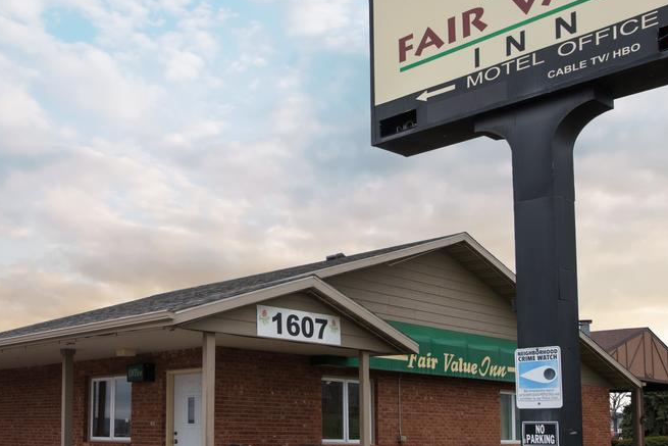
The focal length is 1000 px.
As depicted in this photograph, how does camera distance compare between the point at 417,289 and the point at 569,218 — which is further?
the point at 417,289

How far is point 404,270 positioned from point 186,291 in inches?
200

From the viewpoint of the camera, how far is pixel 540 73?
12289mm

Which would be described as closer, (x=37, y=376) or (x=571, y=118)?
(x=571, y=118)

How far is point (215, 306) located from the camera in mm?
14009

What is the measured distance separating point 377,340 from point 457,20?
6.17 metres

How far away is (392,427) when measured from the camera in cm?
2068

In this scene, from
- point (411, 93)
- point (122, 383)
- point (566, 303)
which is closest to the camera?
point (566, 303)

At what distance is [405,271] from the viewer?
21266mm

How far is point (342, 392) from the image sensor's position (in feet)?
64.6

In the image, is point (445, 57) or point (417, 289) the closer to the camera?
point (445, 57)

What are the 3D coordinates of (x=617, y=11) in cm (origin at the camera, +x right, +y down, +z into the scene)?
(319, -240, 1175)

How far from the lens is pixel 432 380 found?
2204 cm

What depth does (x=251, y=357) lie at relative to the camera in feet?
57.5

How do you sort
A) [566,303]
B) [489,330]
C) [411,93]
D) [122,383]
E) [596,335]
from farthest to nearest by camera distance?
[596,335], [489,330], [122,383], [411,93], [566,303]

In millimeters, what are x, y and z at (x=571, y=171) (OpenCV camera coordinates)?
(2757, -608, 12188)

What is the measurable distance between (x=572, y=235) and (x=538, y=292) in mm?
790

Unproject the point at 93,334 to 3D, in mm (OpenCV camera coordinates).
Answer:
(-3716, 1730, 15299)

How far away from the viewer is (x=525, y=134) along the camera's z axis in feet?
40.8

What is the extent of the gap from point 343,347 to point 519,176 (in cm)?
554

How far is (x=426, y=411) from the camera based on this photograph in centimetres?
2174

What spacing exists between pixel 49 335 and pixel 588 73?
363 inches

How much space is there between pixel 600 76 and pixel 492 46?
66.2 inches
